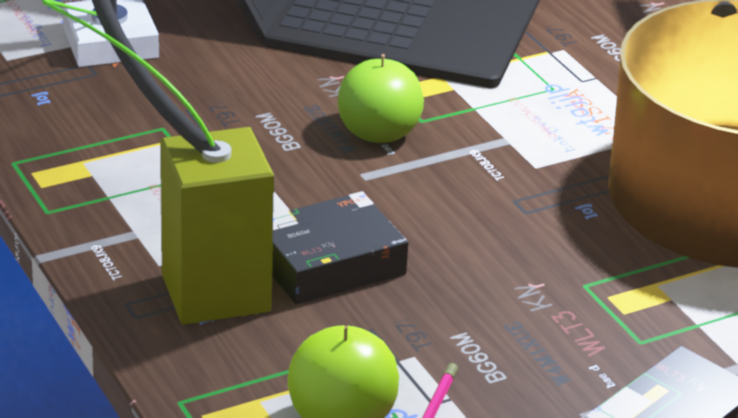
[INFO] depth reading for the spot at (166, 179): 1.50 m
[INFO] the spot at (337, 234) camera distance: 1.57 m
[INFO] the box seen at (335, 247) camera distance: 1.55 m
